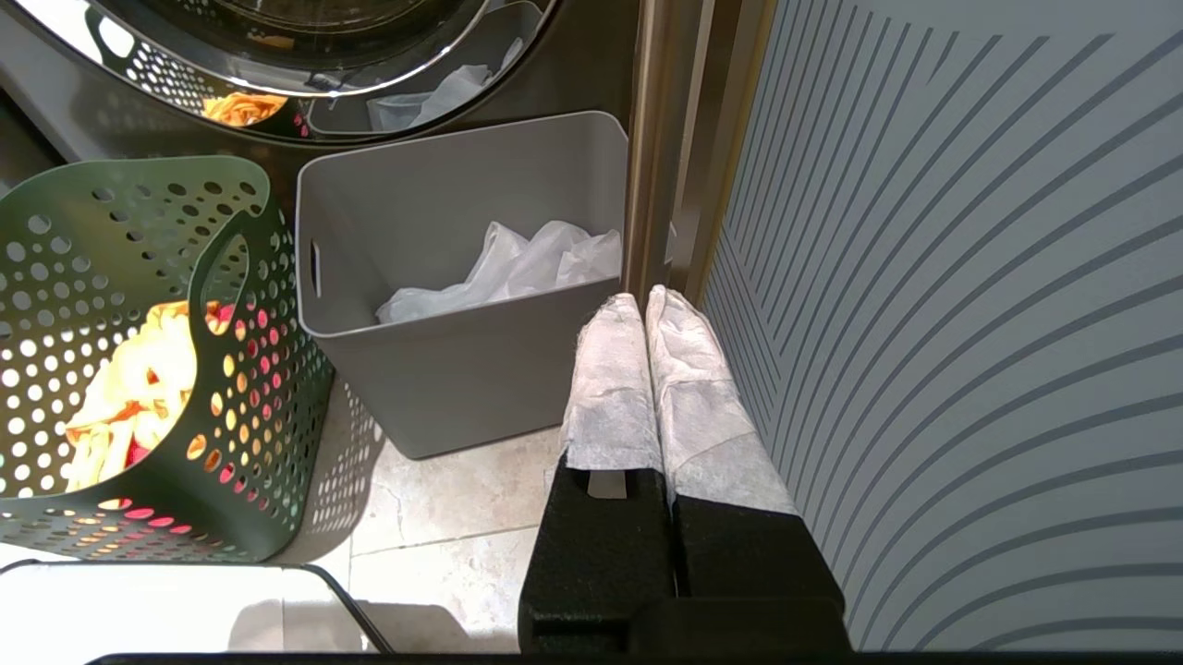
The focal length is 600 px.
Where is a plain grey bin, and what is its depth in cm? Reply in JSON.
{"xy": [461, 370], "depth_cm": 61.6}
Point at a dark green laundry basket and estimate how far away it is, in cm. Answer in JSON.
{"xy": [112, 212], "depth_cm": 67.4}
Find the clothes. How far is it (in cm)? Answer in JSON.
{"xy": [129, 397], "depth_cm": 61.8}
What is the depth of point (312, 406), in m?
0.74
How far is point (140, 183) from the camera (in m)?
0.66
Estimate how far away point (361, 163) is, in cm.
67.5
